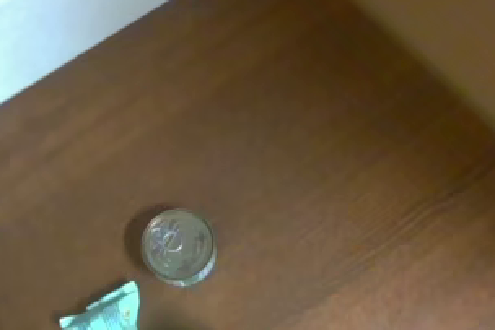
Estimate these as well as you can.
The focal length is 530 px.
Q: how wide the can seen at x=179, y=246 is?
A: 0.075 metres.
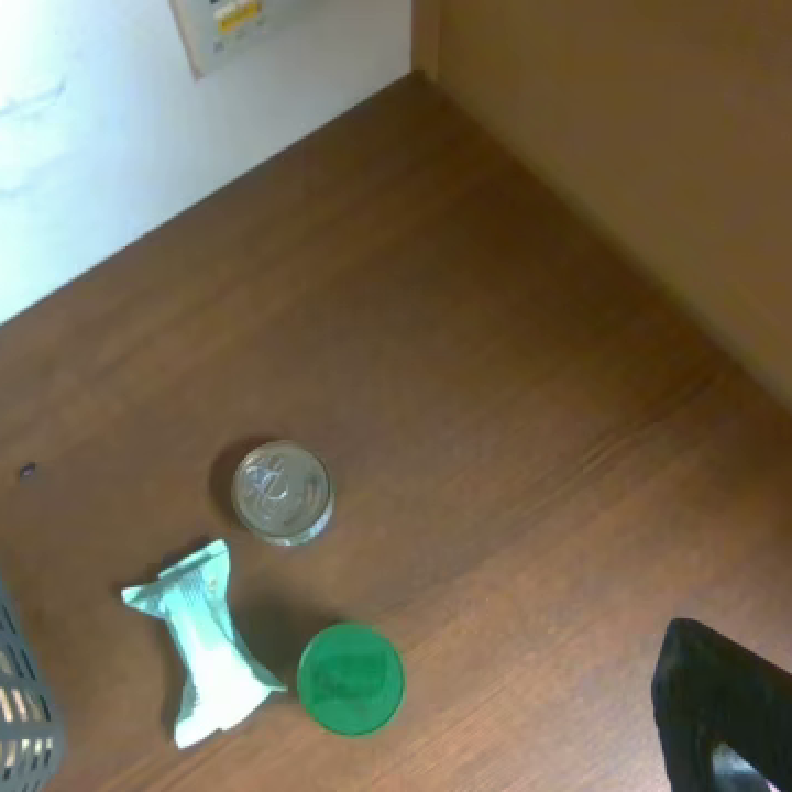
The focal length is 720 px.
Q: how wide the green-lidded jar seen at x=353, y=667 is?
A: 0.064 metres.
